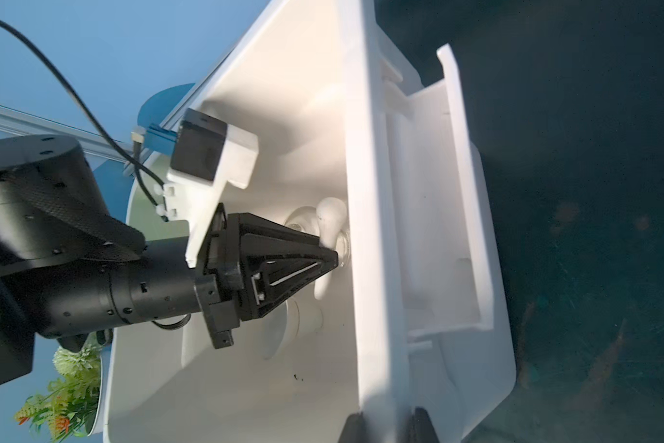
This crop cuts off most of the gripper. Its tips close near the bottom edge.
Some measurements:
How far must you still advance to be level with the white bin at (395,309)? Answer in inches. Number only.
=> 0.6
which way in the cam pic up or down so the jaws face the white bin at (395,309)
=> up
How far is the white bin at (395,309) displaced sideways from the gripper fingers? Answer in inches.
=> 0.2 to the right
